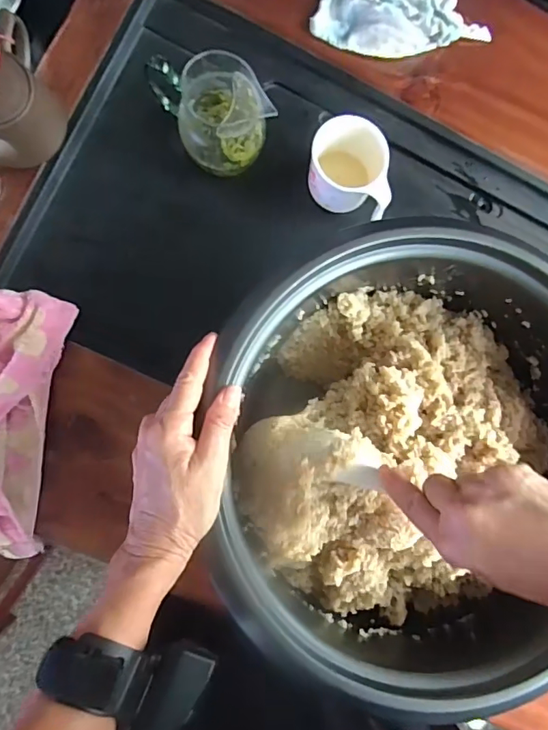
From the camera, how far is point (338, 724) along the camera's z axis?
340 millimetres

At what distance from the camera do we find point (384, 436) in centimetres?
42.5

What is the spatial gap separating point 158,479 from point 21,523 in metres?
0.244

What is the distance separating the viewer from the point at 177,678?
29.1cm

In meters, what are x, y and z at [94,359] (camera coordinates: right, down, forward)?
(-0.176, -0.003, 0.500)

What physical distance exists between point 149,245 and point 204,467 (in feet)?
1.024

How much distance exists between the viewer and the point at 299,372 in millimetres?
516

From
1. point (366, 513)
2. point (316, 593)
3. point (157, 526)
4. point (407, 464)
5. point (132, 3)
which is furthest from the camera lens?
point (132, 3)

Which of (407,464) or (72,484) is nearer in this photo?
(407,464)

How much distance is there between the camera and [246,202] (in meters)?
0.569

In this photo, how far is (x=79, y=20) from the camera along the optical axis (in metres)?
0.537

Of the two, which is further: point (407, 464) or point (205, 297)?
point (205, 297)

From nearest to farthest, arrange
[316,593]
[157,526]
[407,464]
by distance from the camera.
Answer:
[157,526]
[407,464]
[316,593]

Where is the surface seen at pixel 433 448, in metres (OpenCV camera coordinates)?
(0.141, 0.074, 0.418)

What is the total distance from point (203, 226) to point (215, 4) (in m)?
0.229

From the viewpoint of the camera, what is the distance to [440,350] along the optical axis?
1.494 ft

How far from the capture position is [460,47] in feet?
1.848

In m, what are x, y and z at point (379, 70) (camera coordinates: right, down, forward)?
(0.117, -0.317, 0.544)

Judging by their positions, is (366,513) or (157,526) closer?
(157,526)

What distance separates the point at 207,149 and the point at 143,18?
165 mm

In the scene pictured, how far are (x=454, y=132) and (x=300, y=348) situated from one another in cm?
30.1

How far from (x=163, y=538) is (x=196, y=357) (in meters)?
0.125

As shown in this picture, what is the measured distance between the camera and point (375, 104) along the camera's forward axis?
548mm
